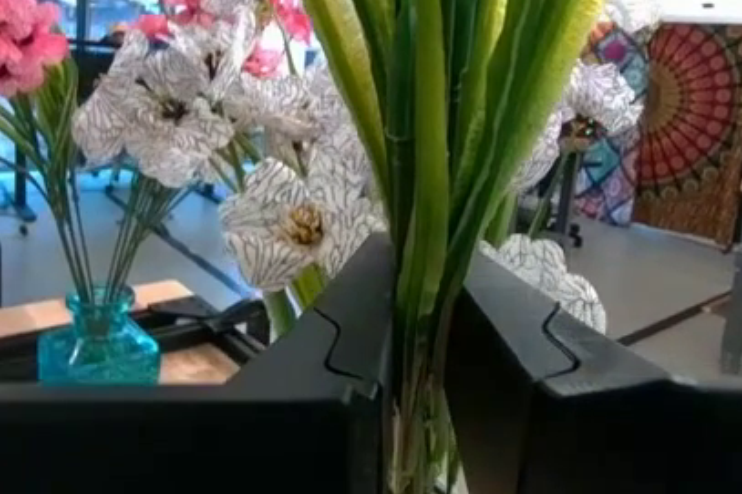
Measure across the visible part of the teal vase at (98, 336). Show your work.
Actual size ~ 7.3 cm
Endpoints: (41, 336), (148, 336)
Apparent size = 148 - 41 = 107 px
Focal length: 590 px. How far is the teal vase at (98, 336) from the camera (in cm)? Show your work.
Depth = focal length * actual size / apparent size = 590 * 7.3 / 107 = 40.3 cm
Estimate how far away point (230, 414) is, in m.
0.033
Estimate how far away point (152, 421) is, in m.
0.033
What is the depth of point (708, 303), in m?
3.399
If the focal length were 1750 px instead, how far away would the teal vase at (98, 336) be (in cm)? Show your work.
Depth = focal length * actual size / apparent size = 1750 * 7.3 / 107 = 119.4 cm
